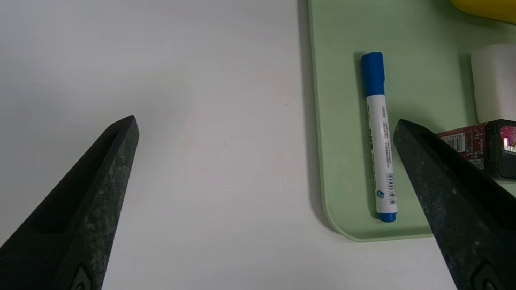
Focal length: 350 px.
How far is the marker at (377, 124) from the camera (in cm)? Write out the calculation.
Actual span ≈ 14.3 cm
Edge pixels: (371, 53), (387, 222)
Span in pixels = √((387 − 371)² + (222 − 53)²) = 170 px
Depth = focal length × actual span / span in pixels = 350 × 14.3 / 170 = 29.4 cm
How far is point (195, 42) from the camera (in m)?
0.292
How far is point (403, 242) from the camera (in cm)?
29.6
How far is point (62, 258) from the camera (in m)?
0.069
